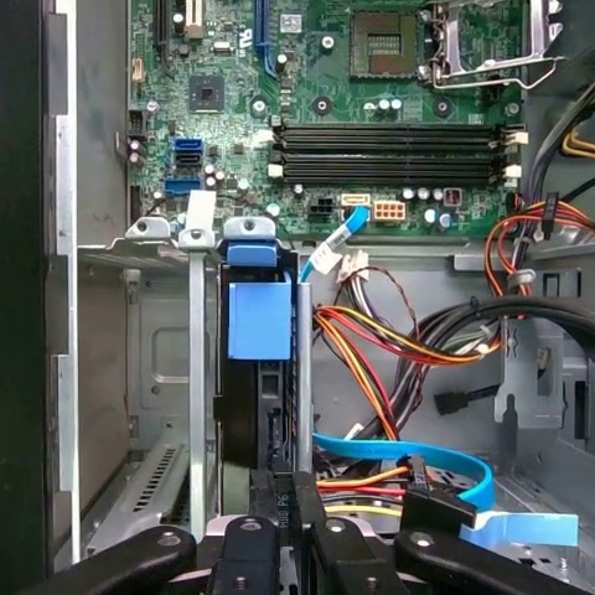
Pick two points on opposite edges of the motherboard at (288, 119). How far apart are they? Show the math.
Real span ~ 24.2 cm
Edges: (129, 119), (522, 119)
Apparent span = 522 - 129 = 393 px
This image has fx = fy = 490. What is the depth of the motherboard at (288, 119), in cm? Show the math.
Depth = focal length * real span / apparent span = 490 * 24.2 / 393 = 30.2 cm
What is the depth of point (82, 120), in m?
0.234
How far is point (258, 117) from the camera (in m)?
0.303
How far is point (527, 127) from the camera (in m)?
0.291
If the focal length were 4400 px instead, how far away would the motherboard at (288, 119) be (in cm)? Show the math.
Depth = focal length * real span / apparent span = 4400 * 24.2 / 393 = 270.9 cm
